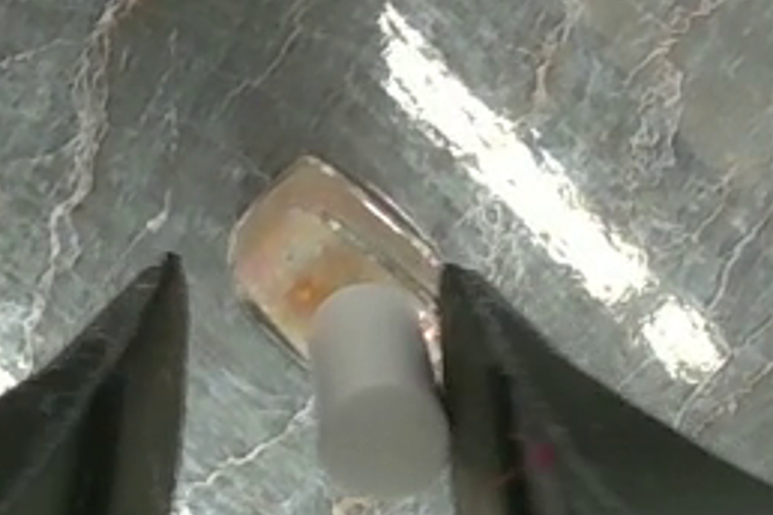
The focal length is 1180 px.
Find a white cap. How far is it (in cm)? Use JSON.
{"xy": [382, 417], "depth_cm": 13.3}
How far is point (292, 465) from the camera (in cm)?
20.7
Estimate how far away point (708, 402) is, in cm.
21.1
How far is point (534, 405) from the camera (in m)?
0.098
